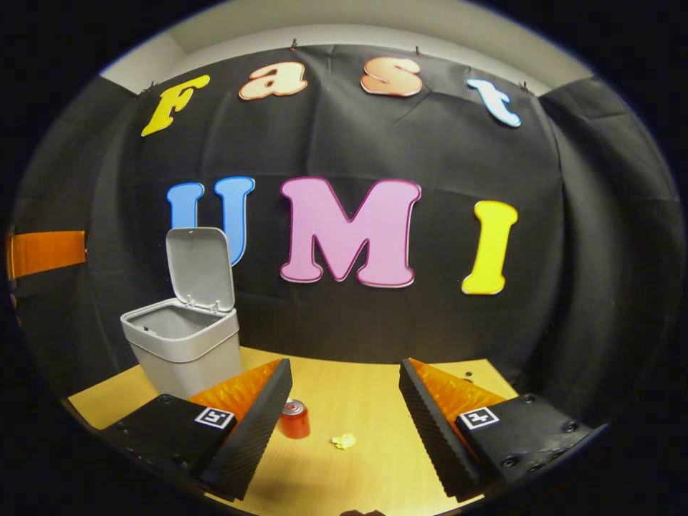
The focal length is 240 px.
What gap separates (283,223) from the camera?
54.3 cm

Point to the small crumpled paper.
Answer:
[345,442]

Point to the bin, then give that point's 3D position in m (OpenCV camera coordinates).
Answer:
[186, 347], at (-0.233, 0.150, 0.259)

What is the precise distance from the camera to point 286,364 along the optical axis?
0.13 m

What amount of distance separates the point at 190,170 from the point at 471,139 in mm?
812

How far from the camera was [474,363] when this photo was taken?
0.63 meters

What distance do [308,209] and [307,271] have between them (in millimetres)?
172

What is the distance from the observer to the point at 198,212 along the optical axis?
21.51 inches

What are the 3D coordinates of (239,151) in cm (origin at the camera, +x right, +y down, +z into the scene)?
(-27.8, -33.0, 51.6)

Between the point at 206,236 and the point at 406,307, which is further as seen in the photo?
the point at 406,307

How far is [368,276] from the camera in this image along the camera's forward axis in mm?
553

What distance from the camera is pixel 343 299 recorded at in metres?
0.57

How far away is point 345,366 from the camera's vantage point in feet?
2.16

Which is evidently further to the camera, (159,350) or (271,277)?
(271,277)

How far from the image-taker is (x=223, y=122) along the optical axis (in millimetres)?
505

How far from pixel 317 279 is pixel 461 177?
47.5 centimetres

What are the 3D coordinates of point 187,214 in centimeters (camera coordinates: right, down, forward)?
(-45.2, -14.7, 54.7)

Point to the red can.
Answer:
[293, 418]

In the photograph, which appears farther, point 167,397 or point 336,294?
point 336,294

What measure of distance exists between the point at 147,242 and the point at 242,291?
0.40 metres
